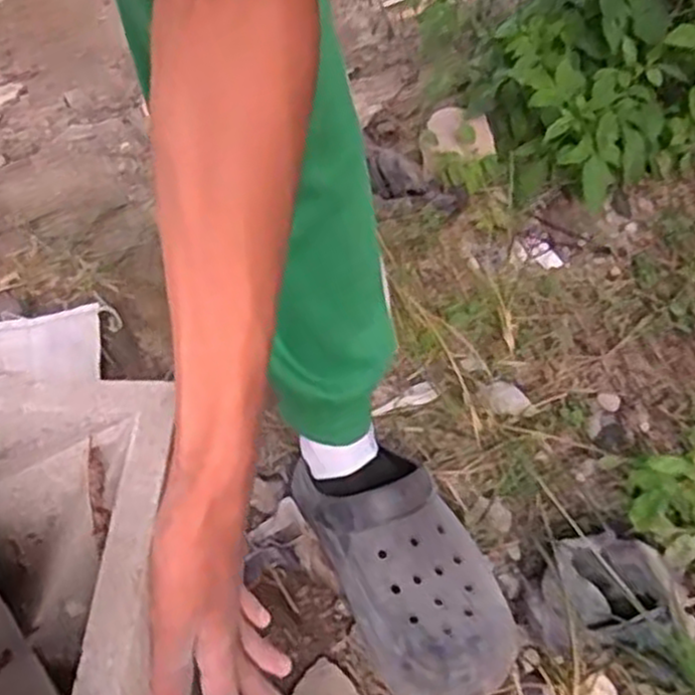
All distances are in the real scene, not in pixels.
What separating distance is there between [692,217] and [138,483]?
0.743 m

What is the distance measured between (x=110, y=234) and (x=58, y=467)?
0.662m

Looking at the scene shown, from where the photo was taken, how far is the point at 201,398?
378mm

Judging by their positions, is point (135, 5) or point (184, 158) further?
point (135, 5)

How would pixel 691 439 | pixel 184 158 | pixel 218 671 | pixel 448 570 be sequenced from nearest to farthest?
1. pixel 184 158
2. pixel 218 671
3. pixel 448 570
4. pixel 691 439

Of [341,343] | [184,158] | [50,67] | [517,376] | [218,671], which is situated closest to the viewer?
[184,158]

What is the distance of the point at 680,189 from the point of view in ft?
3.031

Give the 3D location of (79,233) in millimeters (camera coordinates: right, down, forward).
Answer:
(-376, -159, 1044)

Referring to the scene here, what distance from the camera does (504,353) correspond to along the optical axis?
2.813 feet

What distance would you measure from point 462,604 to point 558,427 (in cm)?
23.6

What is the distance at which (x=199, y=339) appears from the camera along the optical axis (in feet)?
1.219

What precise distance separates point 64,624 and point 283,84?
11.34 inches

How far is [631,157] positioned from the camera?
2.818 feet

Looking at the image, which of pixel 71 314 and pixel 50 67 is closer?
pixel 71 314

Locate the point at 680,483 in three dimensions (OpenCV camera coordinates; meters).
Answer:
(0.252, 0.102, 0.629)

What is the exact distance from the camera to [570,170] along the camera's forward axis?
88.8cm

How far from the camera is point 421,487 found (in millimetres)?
649

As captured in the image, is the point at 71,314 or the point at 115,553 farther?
the point at 71,314

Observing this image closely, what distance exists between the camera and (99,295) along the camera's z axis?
92.8 centimetres

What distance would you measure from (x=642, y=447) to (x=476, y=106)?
1.658 feet

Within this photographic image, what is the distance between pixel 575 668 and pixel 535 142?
2.018 feet

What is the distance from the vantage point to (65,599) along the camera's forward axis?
40.0 centimetres

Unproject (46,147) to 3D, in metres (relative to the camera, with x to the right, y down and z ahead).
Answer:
(-0.556, -0.369, 1.354)
